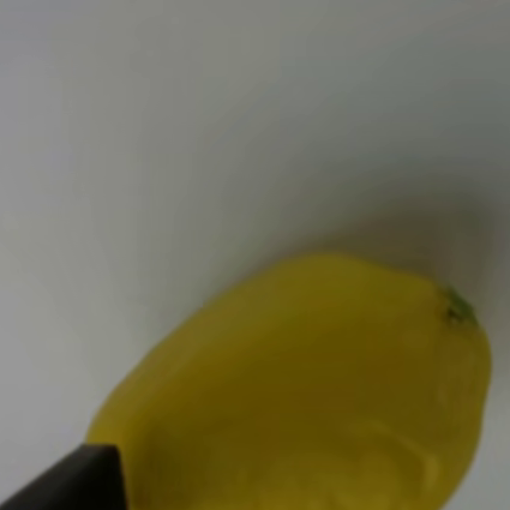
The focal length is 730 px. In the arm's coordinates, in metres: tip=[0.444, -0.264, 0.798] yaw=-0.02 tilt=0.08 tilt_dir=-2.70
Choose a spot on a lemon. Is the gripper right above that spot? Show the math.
Lemon: at (297, 431)
Spot straight below the gripper: (374, 466)
Error right in the image: about -0.013 m
Error up in the image: about 0.006 m
Image right, in the arm's axes = (cos(yaw), sin(yaw)) = (cos(-0.02), sin(-0.02)) = (1.000, -0.020)
Image up, in the arm's axes = (-sin(yaw), cos(yaw)) = (0.020, 1.000)
Move = error right * image right + error up * image up = -0.013 * (1.000, -0.020) + 0.006 * (0.020, 1.000) = (-0.013, 0.006) m
New position = tip + move = (0.444, -0.264) + (-0.013, 0.006) = (0.431, -0.258) m
Distance to move = sqrt((-0.013)^2 + 0.006^2) = 0.014 m
Lined up (within 0.02 m)? 0.014 < 0.02, so yes
